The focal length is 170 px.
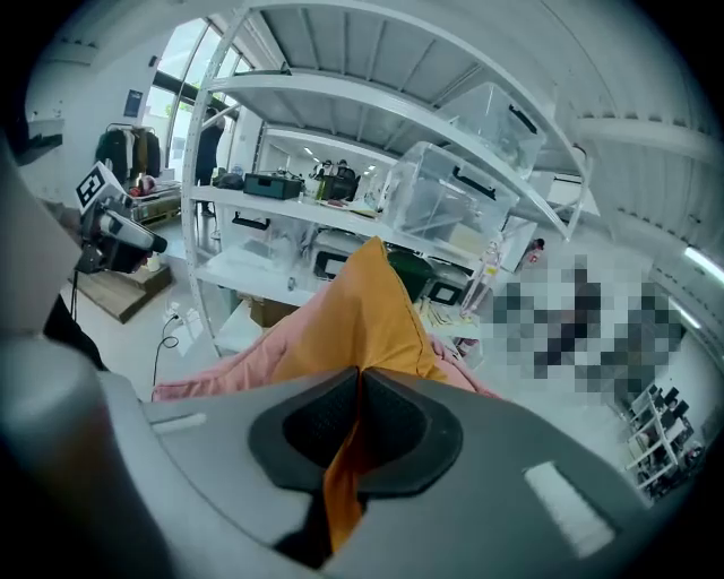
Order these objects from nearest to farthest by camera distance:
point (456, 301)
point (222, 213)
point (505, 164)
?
point (505, 164), point (222, 213), point (456, 301)

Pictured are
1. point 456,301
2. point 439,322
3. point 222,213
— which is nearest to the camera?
point 222,213

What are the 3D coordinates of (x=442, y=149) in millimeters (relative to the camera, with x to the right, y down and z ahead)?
(235, -390, 403)

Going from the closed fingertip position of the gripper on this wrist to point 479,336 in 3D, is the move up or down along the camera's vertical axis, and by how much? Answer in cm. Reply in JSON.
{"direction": "down", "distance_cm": 28.8}

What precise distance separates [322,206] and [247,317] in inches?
39.81

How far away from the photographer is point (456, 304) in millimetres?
1137

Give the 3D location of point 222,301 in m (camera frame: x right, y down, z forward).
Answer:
(-1.108, 0.154, 1.116)

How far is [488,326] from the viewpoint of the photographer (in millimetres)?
1033

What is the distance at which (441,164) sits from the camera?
0.435m

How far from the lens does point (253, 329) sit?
103.2cm

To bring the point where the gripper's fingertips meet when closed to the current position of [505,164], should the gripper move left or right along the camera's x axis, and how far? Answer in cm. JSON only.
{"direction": "right", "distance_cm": 56.7}

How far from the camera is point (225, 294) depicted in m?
1.102

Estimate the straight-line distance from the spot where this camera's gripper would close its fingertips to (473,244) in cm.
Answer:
66.3

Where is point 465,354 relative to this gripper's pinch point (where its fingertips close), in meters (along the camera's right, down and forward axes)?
(0.989, 0.647, 1.322)

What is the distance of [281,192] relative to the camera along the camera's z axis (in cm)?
49.3

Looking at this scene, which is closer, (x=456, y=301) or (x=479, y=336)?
(x=479, y=336)

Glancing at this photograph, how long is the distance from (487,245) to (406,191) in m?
0.377

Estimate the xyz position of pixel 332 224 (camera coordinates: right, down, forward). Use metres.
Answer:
(-0.109, -0.200, 0.571)

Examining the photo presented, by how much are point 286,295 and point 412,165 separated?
697 millimetres

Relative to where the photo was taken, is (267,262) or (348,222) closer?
(348,222)

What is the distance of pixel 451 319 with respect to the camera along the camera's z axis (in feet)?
3.127

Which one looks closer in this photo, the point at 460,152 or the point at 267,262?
the point at 460,152

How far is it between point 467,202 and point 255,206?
2.405ft

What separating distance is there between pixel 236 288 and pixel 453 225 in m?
0.926

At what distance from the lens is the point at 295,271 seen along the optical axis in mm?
839

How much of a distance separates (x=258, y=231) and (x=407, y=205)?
65.5cm

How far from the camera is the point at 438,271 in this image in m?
1.003
